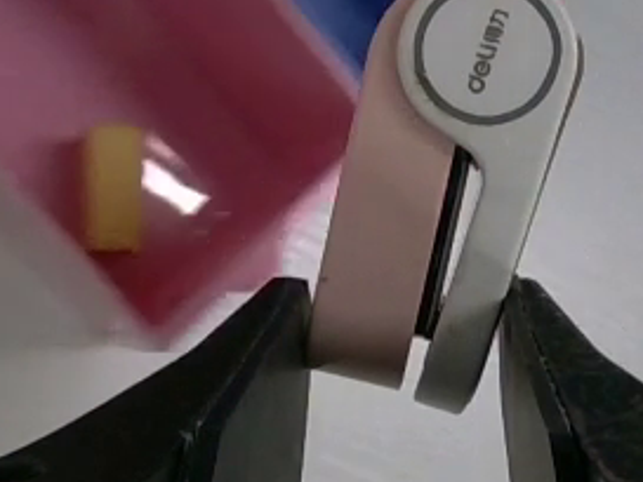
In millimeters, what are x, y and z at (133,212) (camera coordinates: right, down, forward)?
(-47, -8, 244)

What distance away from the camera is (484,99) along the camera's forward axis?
12.2 cm

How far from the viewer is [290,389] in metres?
0.128

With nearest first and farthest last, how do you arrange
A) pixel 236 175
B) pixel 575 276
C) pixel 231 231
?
pixel 231 231 < pixel 236 175 < pixel 575 276

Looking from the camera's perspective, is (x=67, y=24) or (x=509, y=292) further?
(x=67, y=24)

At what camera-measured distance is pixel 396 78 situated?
0.416 ft

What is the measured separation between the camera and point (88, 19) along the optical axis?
0.263 meters

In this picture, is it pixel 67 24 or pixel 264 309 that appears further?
pixel 67 24

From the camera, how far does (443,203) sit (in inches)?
5.10

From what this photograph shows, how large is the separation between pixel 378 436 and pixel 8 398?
0.105 meters

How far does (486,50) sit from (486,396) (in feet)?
0.645

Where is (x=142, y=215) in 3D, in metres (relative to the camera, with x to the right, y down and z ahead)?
(-0.049, -0.007, 0.263)

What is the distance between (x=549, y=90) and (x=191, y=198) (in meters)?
0.162

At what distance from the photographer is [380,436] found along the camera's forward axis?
286 millimetres

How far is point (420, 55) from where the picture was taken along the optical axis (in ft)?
0.406

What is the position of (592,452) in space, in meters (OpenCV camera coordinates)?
(0.023, 0.018, 0.076)

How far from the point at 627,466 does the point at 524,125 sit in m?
0.061

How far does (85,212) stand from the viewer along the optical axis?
0.248 metres

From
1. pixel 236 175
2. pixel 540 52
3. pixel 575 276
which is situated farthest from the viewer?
pixel 575 276

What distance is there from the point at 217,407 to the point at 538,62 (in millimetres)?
62

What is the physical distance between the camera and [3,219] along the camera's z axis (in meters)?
0.253

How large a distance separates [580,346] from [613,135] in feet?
0.795
